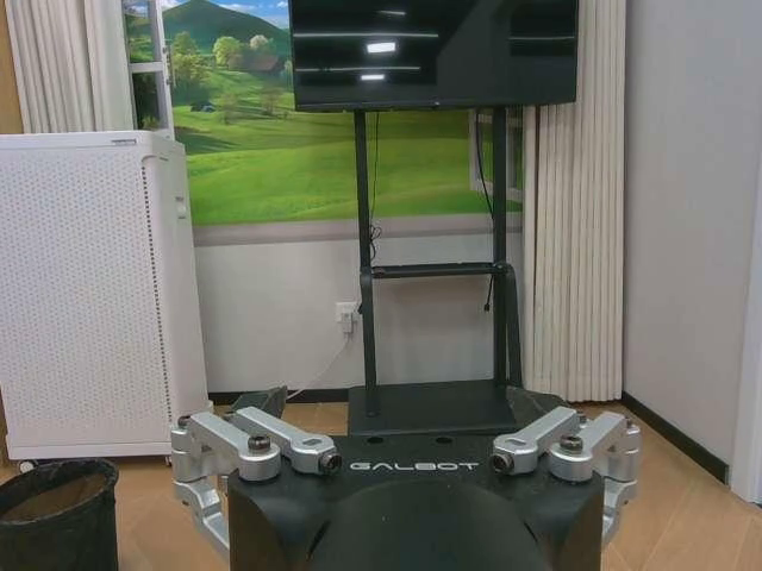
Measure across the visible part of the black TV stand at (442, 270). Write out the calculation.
Actual size ≈ 55.2 cm
Endpoints: (361, 271), (513, 270)
Apparent size = √((513 - 361)² + (271 - 270)²) = 152 px
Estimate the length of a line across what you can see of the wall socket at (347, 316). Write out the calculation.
Actual size ≈ 13.4 cm
Endpoints: (347, 302), (347, 334)
Apparent size = 334 - 302 = 32 px
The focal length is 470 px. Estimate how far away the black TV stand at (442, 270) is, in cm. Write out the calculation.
Depth = focal length · actual size / apparent size = 470 · 55.2 / 152 = 170.7 cm
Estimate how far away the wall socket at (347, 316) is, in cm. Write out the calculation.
Depth = focal length · actual size / apparent size = 470 · 13.4 / 32 = 196.8 cm
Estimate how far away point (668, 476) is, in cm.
138.6
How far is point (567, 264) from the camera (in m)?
1.785
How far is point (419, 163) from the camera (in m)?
1.865
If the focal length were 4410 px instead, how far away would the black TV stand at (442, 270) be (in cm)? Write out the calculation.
Depth = focal length · actual size / apparent size = 4410 · 55.2 / 152 = 1601.5 cm
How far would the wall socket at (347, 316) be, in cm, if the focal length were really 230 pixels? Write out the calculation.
Depth = focal length · actual size / apparent size = 230 · 13.4 / 32 = 96.3 cm
